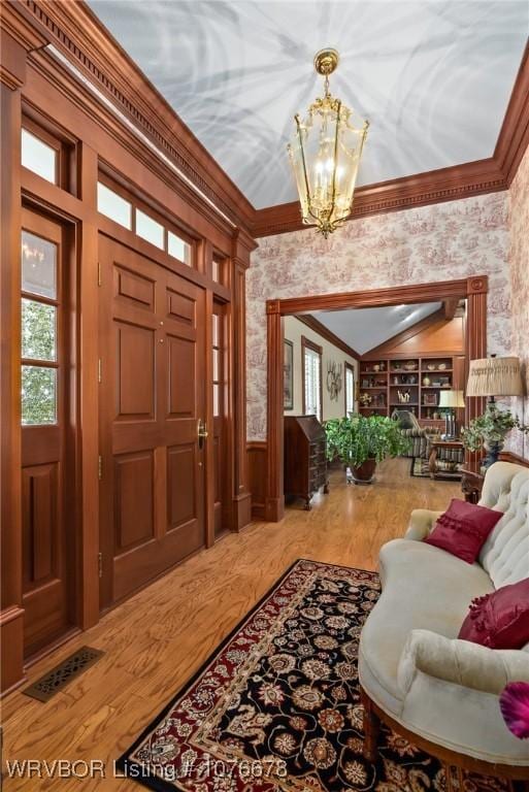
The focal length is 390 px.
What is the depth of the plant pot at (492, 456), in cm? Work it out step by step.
Edge pixels: (495, 440), (484, 472)
Real size ≈ 24.2 cm
Size in the image = sqrt((495 - 484)^2 + (472 - 440)^2) = 34 px
Distance from the camera = focal length * real size / size in the image = 390 * 24.2 / 34 = 277.6 cm
